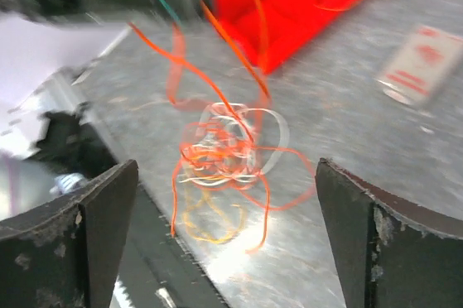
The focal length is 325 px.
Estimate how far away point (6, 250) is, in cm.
6.3
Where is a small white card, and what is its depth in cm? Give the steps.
Location: (423, 63)
Edges: (395, 99), (447, 32)
Span in the image = √((447 - 395)² + (99 - 32)²) = 85 px
True span ≈ 11.6 cm
Depth = focal length × true span / span in the image = 325 × 11.6 / 85 = 44.4 cm
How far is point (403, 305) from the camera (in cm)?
7.8
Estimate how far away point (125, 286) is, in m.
0.487
